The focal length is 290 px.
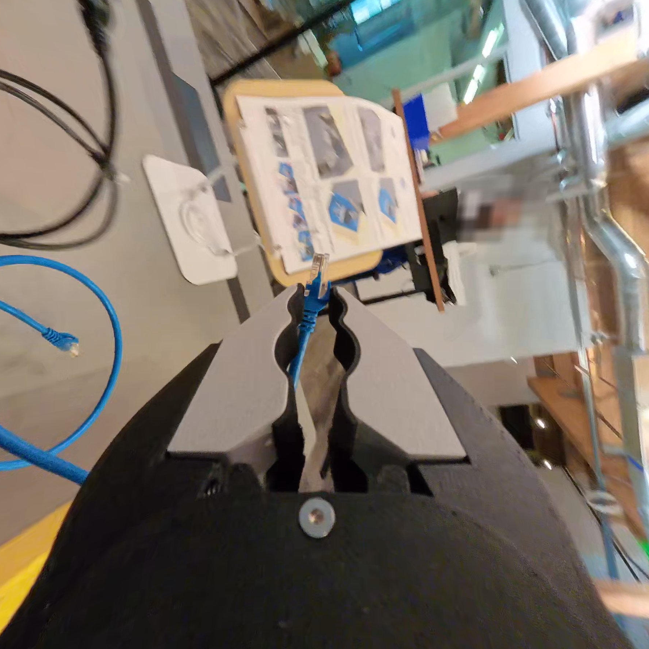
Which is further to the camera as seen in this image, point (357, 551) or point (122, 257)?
point (122, 257)

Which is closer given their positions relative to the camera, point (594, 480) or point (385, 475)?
point (385, 475)

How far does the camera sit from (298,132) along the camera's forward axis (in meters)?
0.491

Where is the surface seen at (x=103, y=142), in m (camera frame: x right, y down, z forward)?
(-0.315, -0.258, 0.397)

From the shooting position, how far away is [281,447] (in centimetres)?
7.3

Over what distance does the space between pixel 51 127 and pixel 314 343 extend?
2564 mm

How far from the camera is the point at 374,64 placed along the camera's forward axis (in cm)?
468.8

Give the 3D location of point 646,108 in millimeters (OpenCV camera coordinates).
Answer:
(2180, -1474, 2025)

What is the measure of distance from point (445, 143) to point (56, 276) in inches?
182.76

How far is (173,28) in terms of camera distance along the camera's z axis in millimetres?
604

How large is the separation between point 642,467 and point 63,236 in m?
4.526

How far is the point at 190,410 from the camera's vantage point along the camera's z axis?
72 mm

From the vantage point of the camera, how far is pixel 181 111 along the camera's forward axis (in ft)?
1.896

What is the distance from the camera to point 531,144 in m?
3.300

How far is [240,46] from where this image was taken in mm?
2543

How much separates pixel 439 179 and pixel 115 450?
4275 mm

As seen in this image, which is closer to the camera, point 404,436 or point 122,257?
point 404,436
